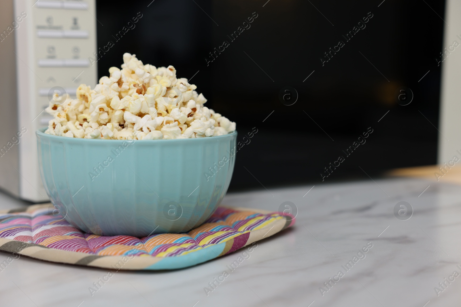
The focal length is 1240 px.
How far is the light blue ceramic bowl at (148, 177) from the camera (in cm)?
95.4
